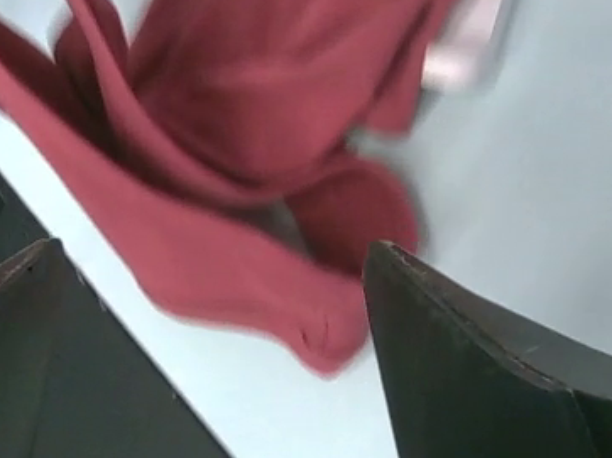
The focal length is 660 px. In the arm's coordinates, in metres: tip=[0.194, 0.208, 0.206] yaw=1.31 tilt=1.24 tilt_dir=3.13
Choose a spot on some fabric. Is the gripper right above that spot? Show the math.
Fabric: pixel (257, 59)
Spot straight below the gripper: (463, 306)
Offset right in the picture ~ -0.079 m
Offset up in the picture ~ 0.127 m
Picture right, in the arm's axes = (cos(yaw), sin(yaw)) = (cos(1.31), sin(1.31)) = (0.258, 0.966)
Picture up, in the arm's axes = (-sin(yaw), cos(yaw)) = (-0.966, 0.258)
Move = offset right * picture right + offset up * picture up = -0.079 * (0.258, 0.966) + 0.127 * (-0.966, 0.258) = (-0.143, -0.044) m
Target = tip + move = (0.194, 0.208) + (-0.143, -0.044) = (0.051, 0.164) m
Distance to move = sqrt((-0.143)**2 + (-0.044)**2) = 0.150 m
Lined up (within 0.02 m)? 0.150 >= 0.02, so no
